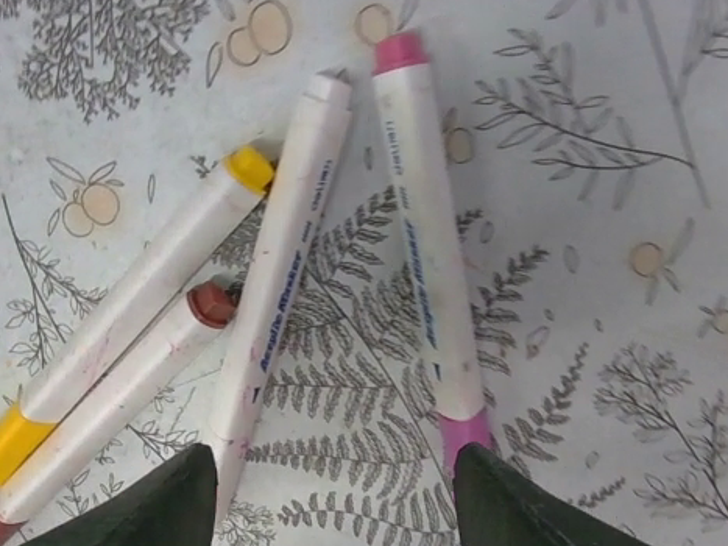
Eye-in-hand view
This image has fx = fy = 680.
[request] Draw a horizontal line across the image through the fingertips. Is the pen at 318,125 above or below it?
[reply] Above.
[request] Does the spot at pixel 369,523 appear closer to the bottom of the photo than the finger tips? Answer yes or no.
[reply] Yes.
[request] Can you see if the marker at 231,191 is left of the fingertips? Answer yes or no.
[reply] Yes.
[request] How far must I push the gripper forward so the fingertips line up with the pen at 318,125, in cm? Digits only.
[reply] 5.9
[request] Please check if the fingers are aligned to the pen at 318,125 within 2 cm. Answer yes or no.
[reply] No.
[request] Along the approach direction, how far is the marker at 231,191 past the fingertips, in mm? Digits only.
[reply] 52
